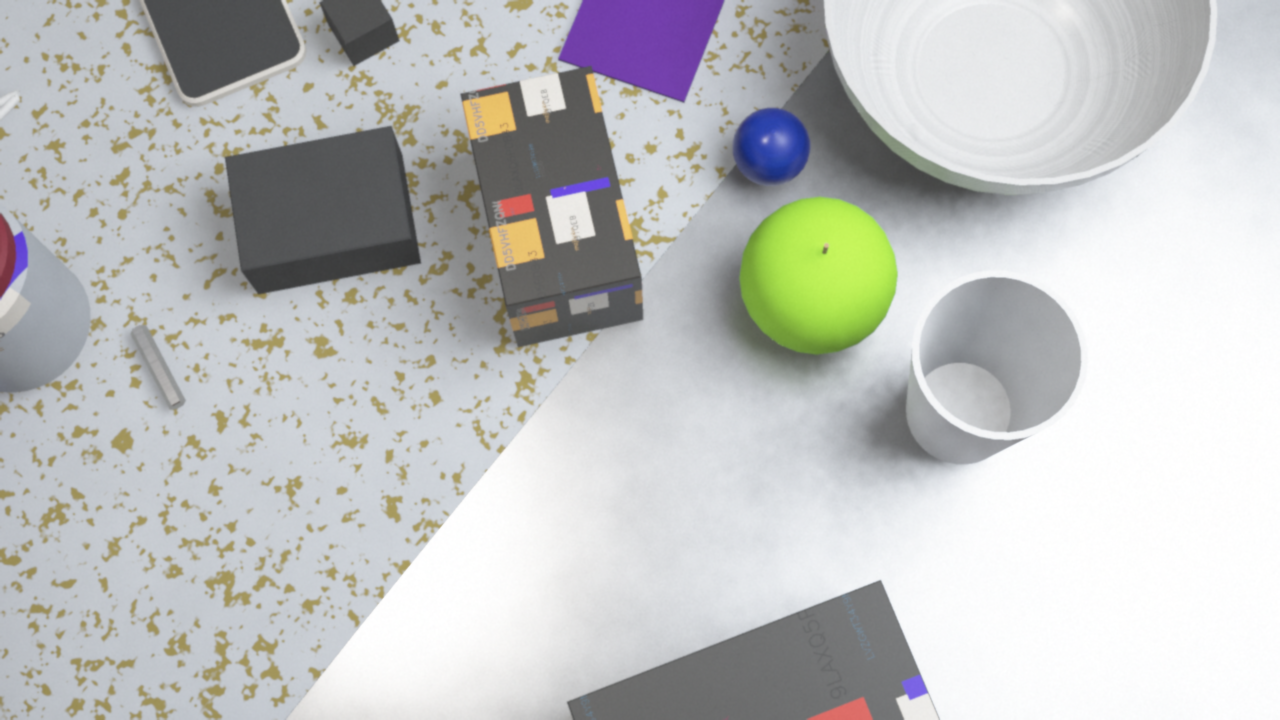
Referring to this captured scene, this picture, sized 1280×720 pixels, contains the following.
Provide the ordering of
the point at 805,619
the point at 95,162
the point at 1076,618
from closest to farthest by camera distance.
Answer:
the point at 805,619, the point at 1076,618, the point at 95,162

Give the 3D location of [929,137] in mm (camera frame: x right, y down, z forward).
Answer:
(152, -117, 915)

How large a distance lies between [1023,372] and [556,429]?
23.5 cm

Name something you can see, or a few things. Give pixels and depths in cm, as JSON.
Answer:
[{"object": "ball", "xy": [771, 146], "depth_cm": 88.1}, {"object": "cube", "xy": [360, 27], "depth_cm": 91.3}]

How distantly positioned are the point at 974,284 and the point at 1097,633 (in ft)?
0.632

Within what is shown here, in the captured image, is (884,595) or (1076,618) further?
(1076,618)

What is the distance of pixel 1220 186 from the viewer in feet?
3.003

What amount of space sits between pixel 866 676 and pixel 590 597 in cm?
14.9

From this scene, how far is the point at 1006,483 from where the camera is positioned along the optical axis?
2.869ft

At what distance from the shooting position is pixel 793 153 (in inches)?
34.81

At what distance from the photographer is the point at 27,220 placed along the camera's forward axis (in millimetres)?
917

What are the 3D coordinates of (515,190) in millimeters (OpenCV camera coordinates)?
(-60, -82, 841)

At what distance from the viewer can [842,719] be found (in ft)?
2.573

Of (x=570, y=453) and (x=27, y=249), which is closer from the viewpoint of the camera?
(x=27, y=249)

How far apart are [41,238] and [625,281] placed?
12.62 inches

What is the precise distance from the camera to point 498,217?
2.747 feet

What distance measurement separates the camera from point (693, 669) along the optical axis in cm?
79.1

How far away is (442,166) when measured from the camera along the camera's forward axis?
0.922m
